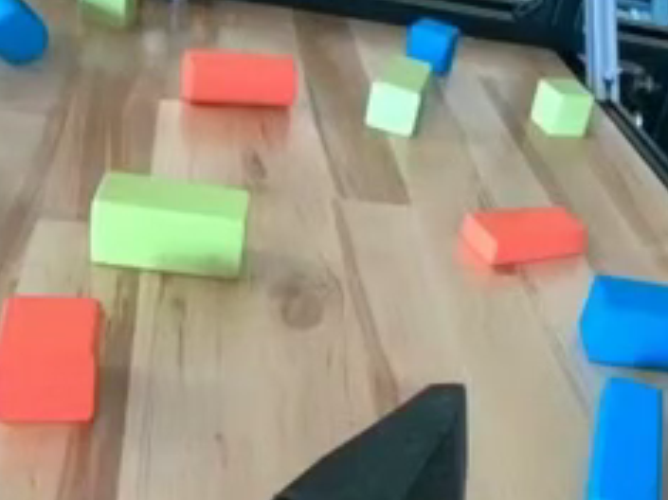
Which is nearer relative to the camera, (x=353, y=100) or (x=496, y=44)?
(x=353, y=100)

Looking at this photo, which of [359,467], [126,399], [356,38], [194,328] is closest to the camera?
[359,467]

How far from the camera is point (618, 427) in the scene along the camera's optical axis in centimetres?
34.0

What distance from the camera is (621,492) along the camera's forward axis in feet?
1.021

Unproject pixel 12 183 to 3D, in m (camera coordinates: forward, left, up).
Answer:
(0.468, 0.143, 0.030)

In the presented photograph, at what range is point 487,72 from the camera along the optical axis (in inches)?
28.14

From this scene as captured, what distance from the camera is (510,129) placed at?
62.6 cm

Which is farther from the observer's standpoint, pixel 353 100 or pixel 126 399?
pixel 353 100

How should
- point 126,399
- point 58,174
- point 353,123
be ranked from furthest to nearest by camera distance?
point 353,123, point 58,174, point 126,399

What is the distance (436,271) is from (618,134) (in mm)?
266

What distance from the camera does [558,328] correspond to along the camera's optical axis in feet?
1.397

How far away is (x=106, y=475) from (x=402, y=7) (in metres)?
0.545

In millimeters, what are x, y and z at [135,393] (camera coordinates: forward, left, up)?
(354, 69, -52)

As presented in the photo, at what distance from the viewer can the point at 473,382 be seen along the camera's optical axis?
15.11 inches

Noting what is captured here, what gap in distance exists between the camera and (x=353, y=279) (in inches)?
17.17

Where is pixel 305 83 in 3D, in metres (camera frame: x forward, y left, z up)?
(0.633, 0.016, 0.110)

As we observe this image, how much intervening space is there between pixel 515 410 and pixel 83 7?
432 mm

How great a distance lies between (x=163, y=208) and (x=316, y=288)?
0.239ft

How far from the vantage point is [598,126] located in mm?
658

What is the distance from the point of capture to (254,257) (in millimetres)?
442

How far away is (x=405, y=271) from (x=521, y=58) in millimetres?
378

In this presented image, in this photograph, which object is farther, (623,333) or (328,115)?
(328,115)
